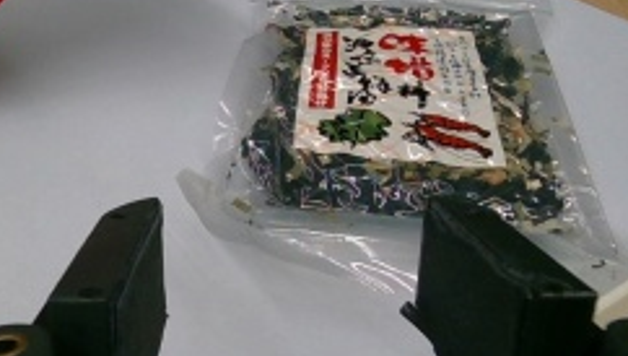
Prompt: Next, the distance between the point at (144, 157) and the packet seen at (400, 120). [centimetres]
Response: 13.3

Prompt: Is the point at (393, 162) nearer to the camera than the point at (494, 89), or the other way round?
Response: point at (393, 162)

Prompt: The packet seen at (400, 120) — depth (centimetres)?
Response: 29.1

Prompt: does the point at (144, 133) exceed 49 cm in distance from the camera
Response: no

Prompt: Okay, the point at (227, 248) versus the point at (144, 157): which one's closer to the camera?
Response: point at (227, 248)

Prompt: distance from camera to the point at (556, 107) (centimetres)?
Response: 30.8

